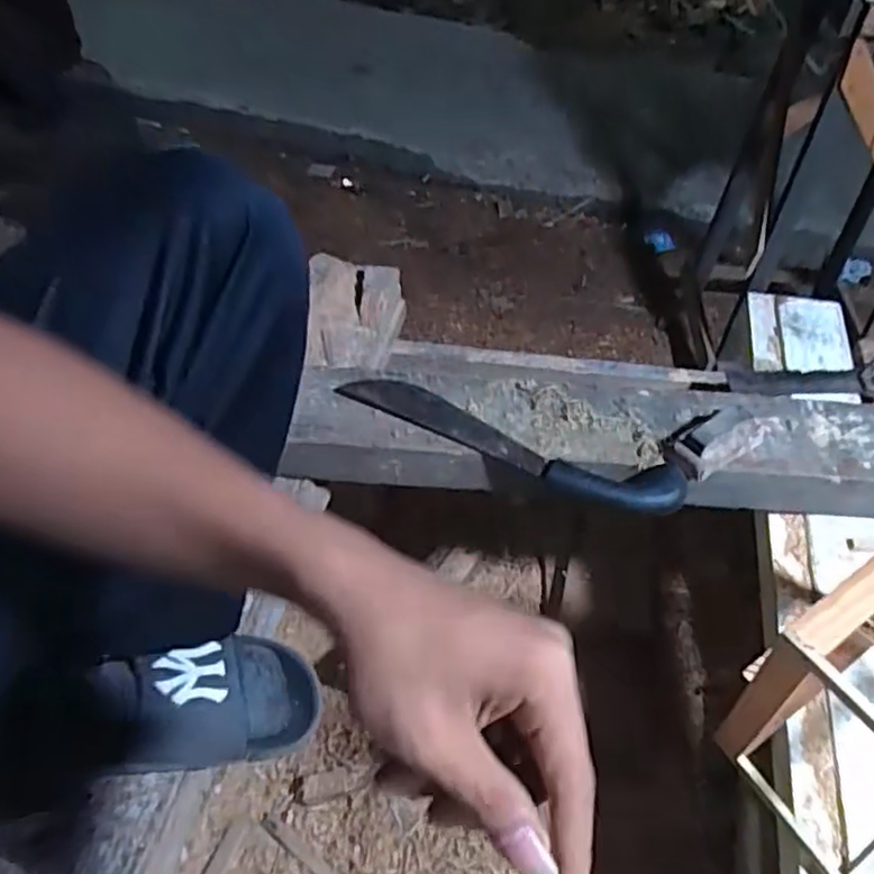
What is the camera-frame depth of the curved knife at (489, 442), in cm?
74.5
